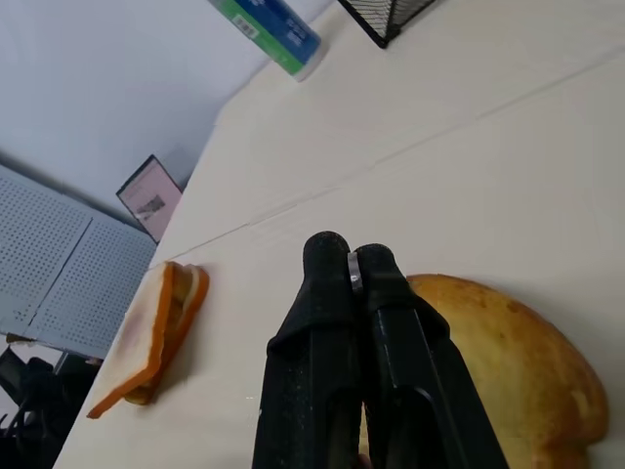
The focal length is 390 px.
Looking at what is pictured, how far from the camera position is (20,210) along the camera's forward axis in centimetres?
125.2

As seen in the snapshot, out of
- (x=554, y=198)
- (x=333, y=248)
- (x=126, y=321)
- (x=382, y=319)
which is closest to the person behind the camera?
(x=382, y=319)

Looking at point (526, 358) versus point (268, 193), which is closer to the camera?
point (526, 358)

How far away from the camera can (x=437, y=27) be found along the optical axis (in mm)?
301

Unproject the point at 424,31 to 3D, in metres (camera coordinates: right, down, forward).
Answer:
(0.095, -0.167, 0.313)

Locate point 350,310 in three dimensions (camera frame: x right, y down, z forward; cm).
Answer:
(0.7, 1.3, 6.8)

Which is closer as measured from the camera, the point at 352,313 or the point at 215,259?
the point at 352,313

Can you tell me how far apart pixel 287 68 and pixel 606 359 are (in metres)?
0.462

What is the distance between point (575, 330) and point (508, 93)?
134 mm

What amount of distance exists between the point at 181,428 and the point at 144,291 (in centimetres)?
15.4

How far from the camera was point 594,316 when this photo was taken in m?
0.127

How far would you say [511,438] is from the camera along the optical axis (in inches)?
4.39

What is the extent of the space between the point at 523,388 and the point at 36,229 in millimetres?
1514

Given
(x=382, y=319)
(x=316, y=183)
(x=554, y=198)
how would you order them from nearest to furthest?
1. (x=382, y=319)
2. (x=554, y=198)
3. (x=316, y=183)

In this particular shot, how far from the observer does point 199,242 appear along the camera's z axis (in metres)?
0.494

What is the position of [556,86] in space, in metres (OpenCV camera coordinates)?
(0.119, -0.072, 0.184)

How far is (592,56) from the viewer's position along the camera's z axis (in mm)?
177

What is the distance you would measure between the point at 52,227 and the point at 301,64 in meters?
1.210

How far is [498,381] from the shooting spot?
12.2 centimetres

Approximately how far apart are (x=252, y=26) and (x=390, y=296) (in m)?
0.458

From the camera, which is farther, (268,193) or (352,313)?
(268,193)

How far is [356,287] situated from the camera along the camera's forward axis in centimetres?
7.9

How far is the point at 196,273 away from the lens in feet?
1.326
